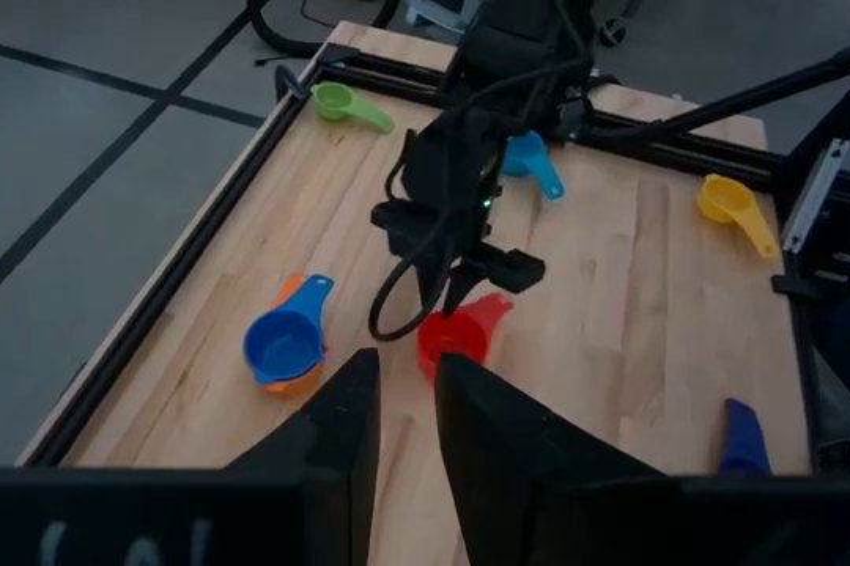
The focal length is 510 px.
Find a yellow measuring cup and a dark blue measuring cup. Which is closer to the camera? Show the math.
Yellow measuring cup: pixel (728, 203), depth ~ 70.5 cm
Dark blue measuring cup: pixel (282, 343), depth ~ 55.7 cm
Compare the depths: 55.7 < 70.5
Answer: dark blue measuring cup
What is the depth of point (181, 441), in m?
0.515
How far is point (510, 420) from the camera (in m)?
0.072
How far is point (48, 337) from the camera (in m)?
1.514
